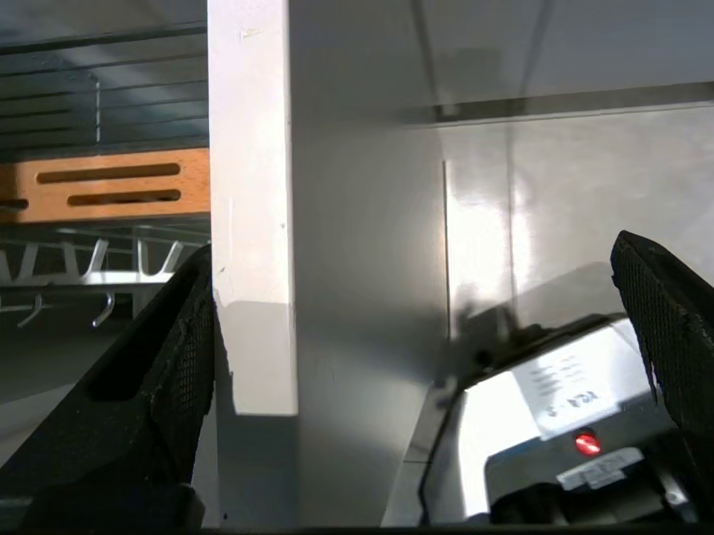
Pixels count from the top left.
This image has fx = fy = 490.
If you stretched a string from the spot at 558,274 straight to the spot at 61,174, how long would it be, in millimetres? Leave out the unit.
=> 748
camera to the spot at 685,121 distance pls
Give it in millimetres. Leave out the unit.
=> 782
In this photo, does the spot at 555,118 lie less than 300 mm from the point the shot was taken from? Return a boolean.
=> false
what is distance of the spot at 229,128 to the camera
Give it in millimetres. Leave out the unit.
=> 134
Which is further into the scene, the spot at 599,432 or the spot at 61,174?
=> spot at 599,432
